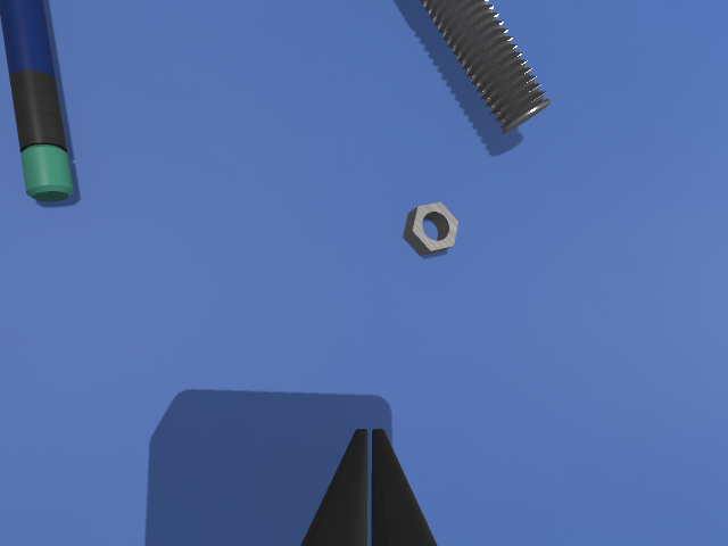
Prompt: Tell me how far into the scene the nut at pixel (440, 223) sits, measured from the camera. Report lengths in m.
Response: 0.14 m.

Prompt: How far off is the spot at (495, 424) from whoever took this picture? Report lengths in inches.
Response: 5 in.

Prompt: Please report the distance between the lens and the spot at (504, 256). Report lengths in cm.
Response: 15 cm.

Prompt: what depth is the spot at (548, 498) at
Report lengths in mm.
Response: 139 mm.

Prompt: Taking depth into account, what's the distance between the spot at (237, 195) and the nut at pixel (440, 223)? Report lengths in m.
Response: 0.06 m.

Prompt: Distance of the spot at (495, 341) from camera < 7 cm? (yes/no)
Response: No.

